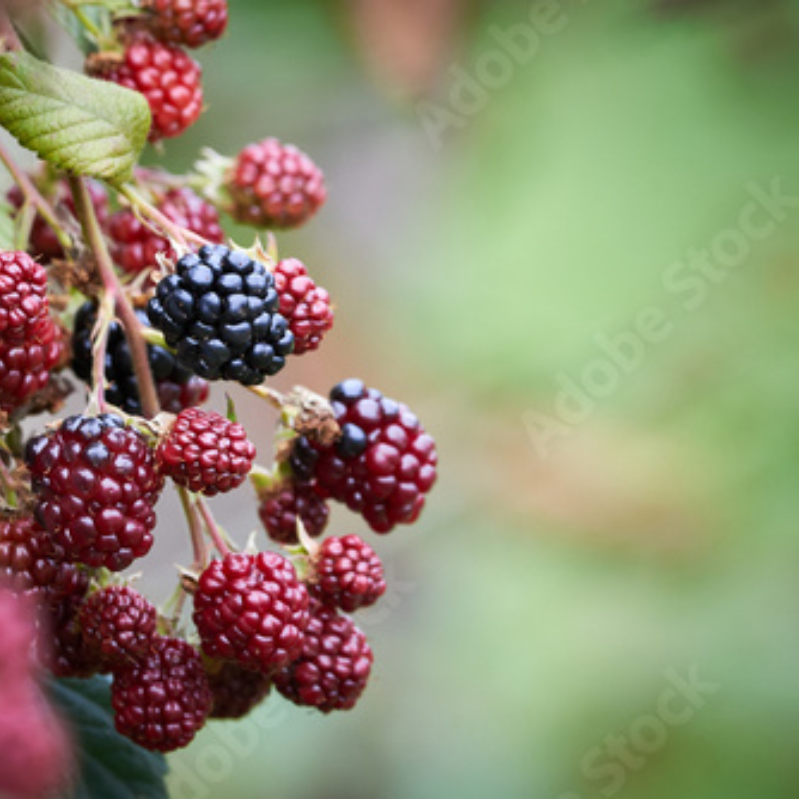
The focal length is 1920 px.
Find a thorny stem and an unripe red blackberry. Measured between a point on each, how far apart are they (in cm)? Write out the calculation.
Thorny stem: at (116, 295), depth ≈ 28.3 cm
Unripe red blackberry: at (96, 489), depth ≈ 25.7 cm
Difference in the image plane ≈ 2.7 cm
Depth difference = 28.3 - 25.7 = 2.6 cm
Distance = sqrt(difference in the image plane^2 + depth difference^2) = sqrt(2.7^2 + 2.6^2) = 3.7 cm
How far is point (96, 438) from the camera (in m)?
0.262
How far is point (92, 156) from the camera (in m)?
0.264
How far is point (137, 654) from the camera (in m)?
0.271
